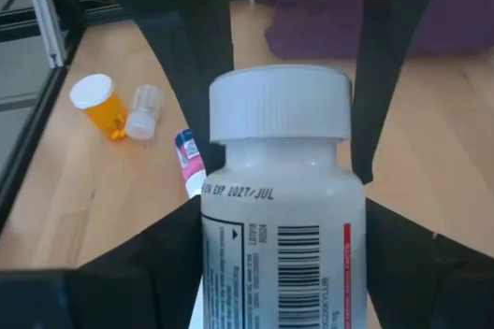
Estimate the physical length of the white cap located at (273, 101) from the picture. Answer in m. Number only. 0.041
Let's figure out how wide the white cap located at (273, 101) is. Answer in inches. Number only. 0.7
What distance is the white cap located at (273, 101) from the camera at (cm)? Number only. 7.8
